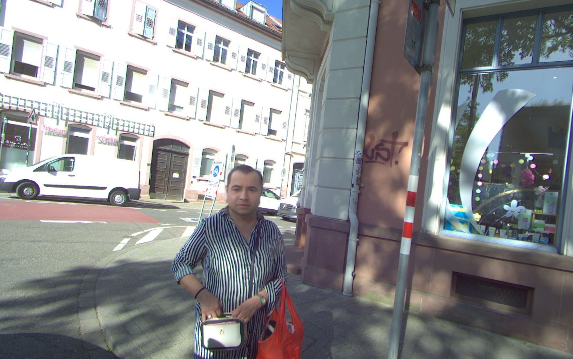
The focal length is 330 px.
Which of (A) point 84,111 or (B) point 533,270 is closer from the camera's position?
(B) point 533,270

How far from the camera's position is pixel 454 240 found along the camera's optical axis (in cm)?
381

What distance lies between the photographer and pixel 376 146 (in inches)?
169

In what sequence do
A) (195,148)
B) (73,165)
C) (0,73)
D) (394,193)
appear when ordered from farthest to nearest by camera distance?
(195,148)
(0,73)
(73,165)
(394,193)

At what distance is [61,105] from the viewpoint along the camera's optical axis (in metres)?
17.2

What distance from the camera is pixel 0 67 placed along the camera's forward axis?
52.2 ft

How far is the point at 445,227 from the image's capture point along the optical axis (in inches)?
157

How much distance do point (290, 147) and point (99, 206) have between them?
48.2 ft

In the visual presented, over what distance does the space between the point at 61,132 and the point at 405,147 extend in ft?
60.7

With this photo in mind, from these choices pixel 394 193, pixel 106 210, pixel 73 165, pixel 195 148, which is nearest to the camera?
pixel 394 193

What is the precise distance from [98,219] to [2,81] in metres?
11.2

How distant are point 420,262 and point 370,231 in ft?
2.29

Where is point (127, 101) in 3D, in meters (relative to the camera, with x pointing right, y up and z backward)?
(-8.95, 4.21, -19.19)

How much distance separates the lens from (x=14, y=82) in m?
16.2

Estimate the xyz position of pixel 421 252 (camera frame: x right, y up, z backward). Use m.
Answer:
(1.64, -0.85, -3.88)

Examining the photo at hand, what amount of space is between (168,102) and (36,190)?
9210 millimetres

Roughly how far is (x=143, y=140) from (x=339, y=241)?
17.9 m

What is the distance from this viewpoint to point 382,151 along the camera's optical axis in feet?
14.0

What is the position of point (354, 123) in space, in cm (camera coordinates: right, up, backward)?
(92, 73, -445)

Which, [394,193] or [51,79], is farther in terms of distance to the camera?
[51,79]

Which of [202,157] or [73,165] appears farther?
[202,157]

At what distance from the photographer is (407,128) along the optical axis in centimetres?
411

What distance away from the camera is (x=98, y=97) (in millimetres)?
18129
